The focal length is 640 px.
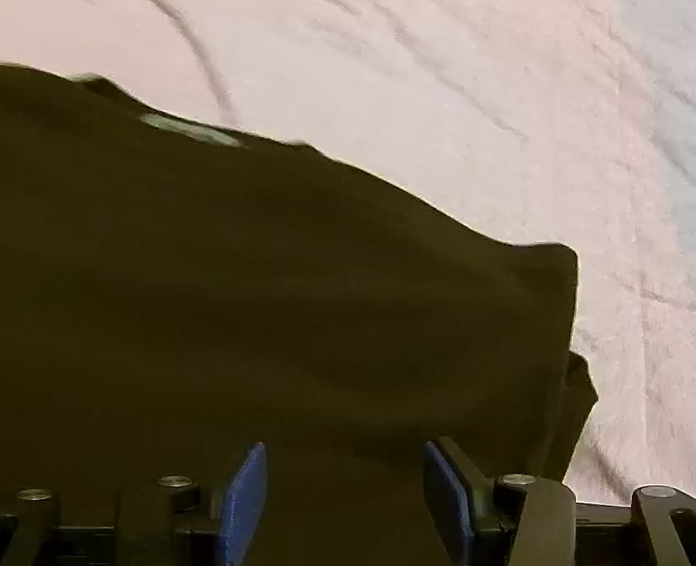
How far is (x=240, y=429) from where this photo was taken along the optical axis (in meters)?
0.261

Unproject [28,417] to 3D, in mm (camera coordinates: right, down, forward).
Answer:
(-136, 57, 243)

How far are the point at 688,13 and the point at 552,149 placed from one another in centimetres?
44.0

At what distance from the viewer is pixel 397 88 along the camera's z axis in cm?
43.6

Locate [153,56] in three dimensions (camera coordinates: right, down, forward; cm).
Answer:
(-12.8, -14.9, 38.9)

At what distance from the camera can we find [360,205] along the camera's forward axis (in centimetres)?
33.7

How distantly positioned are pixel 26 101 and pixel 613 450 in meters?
0.391

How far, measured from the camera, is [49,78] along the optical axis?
344 millimetres

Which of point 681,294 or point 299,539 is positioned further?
point 681,294

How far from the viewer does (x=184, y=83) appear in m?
0.382

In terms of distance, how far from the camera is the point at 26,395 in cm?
24.7

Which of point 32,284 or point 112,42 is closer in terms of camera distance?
point 32,284

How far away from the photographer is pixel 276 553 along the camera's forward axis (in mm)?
235

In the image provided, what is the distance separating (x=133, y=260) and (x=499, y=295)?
0.184m

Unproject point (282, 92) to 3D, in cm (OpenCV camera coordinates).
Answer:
(-4.2, -12.4, 40.1)

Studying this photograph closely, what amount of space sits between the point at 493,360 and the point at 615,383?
10.0 cm

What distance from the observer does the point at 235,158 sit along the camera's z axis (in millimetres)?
340

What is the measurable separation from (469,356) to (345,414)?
0.068 meters

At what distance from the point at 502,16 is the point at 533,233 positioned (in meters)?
0.250

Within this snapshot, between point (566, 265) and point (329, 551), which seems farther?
point (566, 265)

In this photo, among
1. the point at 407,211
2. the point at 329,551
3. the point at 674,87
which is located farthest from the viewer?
the point at 674,87

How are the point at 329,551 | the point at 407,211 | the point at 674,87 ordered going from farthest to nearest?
the point at 674,87 → the point at 407,211 → the point at 329,551

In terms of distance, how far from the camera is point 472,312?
1.027 feet
